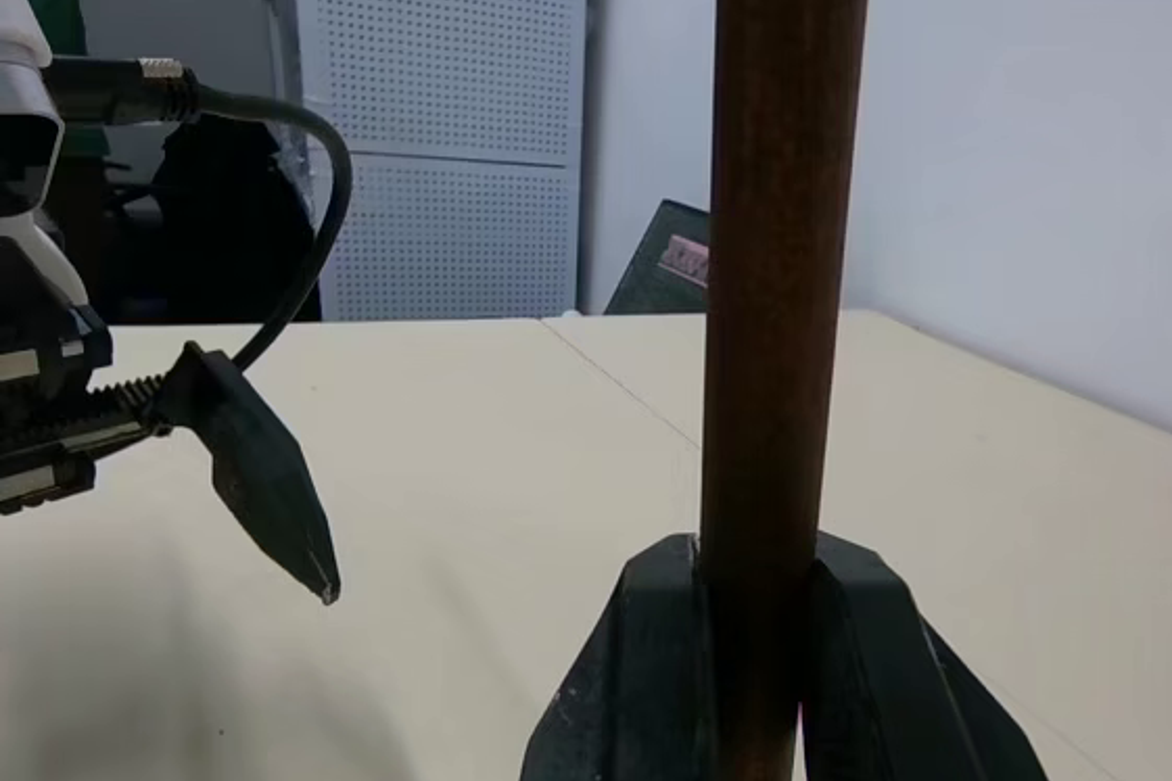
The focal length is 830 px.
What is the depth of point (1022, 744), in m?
0.065
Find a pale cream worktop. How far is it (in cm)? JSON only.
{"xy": [418, 610], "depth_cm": 31.0}
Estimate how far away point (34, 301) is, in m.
0.174
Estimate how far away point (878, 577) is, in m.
0.080
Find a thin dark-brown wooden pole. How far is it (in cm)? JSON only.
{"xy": [778, 297], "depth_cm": 7.2}
